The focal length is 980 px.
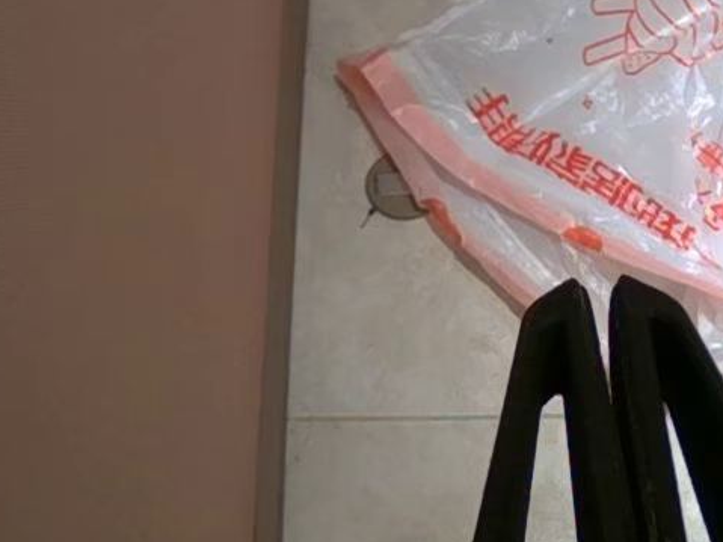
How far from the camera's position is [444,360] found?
0.69 metres

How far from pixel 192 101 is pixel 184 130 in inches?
0.85

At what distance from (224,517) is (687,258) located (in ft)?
1.17

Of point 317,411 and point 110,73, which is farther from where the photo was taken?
point 317,411

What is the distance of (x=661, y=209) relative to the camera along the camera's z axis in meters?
0.68

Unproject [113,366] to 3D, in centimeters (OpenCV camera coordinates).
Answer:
(-10.0, 4.1, 42.8)

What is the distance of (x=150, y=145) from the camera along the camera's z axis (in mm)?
485

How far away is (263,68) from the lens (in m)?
0.69

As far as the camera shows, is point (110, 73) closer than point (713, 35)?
Yes

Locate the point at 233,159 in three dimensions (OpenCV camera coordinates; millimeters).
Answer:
(-72, -65, 610)

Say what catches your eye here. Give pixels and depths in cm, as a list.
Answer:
- new bag [678,86]: 72.1 cm

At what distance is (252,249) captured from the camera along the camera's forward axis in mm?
637

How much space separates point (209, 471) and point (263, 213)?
19.9 centimetres

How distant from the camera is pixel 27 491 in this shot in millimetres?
356

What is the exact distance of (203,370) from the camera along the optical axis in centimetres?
53.0

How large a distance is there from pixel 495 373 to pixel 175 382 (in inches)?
10.70

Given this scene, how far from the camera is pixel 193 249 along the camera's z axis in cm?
53.4
